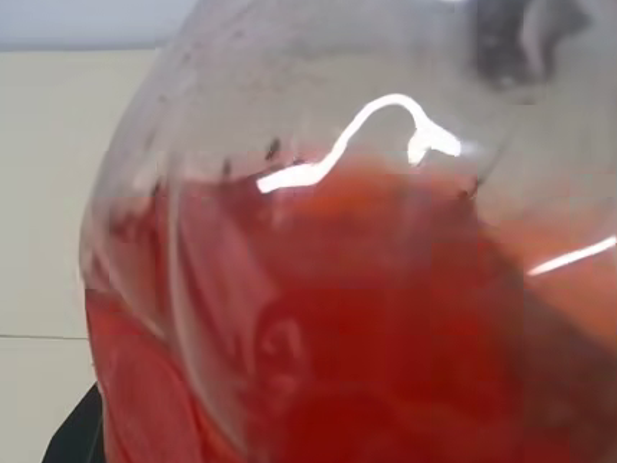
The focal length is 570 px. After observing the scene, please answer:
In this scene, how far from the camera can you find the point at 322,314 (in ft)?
0.619

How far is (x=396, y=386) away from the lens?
15.7cm

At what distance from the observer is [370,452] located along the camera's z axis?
4.71 inches

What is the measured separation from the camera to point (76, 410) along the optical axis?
76 millimetres
